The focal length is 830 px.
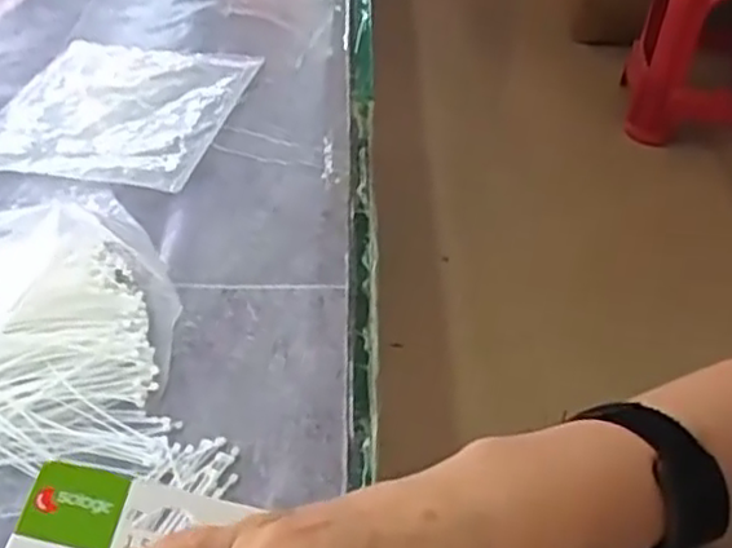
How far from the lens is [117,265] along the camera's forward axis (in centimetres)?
54.1

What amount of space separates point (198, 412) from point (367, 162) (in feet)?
0.886

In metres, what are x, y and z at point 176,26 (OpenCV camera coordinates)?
(-0.199, -0.259, 0.862)

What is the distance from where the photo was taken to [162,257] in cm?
57.1

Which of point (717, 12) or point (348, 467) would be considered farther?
point (717, 12)

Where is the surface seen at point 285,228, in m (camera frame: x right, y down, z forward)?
(-0.059, -0.034, 0.604)

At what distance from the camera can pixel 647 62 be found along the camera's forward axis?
83.09 inches

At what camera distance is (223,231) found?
1.980 feet

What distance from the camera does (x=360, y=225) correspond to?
0.607 meters

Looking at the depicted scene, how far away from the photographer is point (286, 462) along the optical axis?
1.483ft

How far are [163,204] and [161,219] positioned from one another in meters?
0.018

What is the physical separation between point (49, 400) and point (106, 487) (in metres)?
0.192

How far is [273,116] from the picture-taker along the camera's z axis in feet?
2.393

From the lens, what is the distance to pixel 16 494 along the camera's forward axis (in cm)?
43.3

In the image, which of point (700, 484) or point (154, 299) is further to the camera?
point (154, 299)

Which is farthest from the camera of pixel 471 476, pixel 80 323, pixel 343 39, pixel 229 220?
pixel 343 39

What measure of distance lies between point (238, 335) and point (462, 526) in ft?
0.983

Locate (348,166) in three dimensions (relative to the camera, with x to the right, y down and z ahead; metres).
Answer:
(-0.014, -0.087, 0.664)

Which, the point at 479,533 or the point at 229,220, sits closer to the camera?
the point at 479,533

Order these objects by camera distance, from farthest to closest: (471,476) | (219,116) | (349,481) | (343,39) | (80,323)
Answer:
1. (343,39)
2. (219,116)
3. (80,323)
4. (349,481)
5. (471,476)

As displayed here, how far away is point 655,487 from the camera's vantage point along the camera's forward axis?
0.286 m

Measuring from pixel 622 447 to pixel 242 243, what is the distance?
35.5 cm

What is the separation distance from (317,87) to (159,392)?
38.7cm
